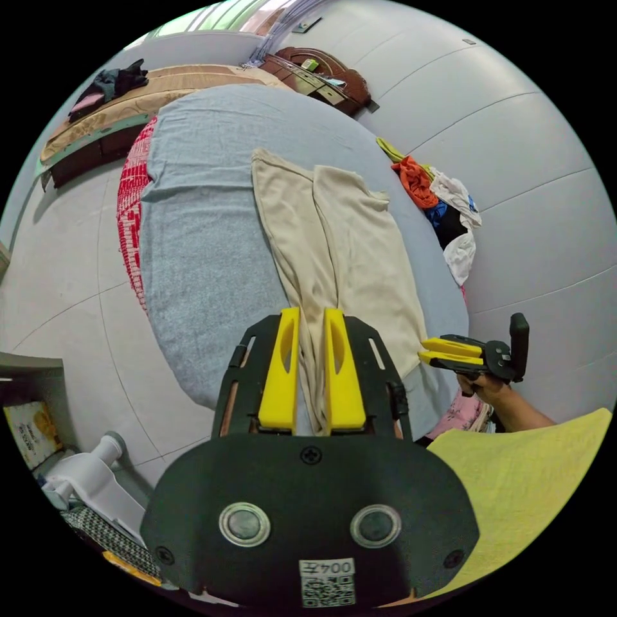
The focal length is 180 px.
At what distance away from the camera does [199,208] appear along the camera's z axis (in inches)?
6.23

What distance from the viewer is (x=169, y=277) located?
0.134 m

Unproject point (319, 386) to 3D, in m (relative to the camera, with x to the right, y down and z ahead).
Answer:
(0.009, 0.073, 0.175)

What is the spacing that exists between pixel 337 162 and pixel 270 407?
19.27 inches

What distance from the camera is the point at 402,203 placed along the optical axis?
49.0cm

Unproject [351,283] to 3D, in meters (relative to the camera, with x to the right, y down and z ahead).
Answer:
(0.055, -0.043, 0.241)

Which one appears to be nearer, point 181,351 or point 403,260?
point 181,351

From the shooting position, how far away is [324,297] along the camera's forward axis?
0.205m

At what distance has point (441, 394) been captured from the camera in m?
0.370

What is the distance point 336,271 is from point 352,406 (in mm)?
184

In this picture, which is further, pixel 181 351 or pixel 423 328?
pixel 423 328

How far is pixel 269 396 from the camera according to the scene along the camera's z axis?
6.8cm

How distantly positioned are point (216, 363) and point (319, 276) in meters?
0.143

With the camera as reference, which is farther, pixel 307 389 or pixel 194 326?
pixel 307 389

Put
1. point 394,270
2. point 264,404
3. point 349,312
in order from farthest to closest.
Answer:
1. point 394,270
2. point 349,312
3. point 264,404

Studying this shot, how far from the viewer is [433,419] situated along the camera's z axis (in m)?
0.333

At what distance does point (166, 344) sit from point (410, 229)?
0.603 metres

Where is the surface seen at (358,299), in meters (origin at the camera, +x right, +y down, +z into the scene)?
(0.064, -0.020, 0.241)

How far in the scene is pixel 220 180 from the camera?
0.175 metres

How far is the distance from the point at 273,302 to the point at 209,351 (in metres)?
0.080

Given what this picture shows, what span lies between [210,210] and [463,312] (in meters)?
0.939

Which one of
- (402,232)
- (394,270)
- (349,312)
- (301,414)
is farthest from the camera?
(402,232)

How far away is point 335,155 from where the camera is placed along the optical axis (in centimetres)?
34.4
